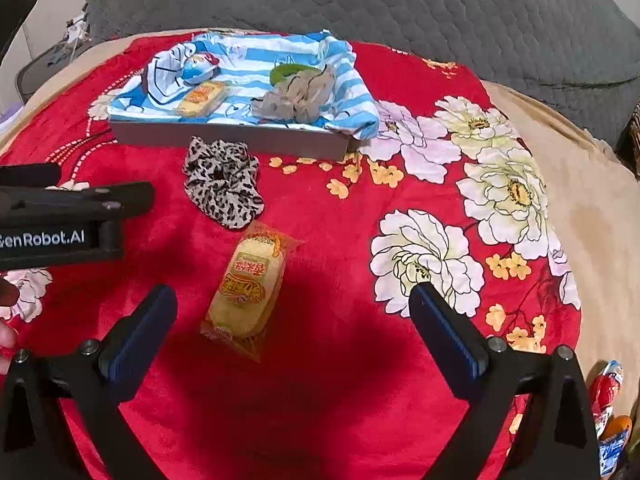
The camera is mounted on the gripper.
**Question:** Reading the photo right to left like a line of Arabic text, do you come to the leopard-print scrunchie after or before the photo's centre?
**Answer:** after

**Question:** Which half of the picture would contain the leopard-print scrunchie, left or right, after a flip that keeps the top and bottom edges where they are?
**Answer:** right

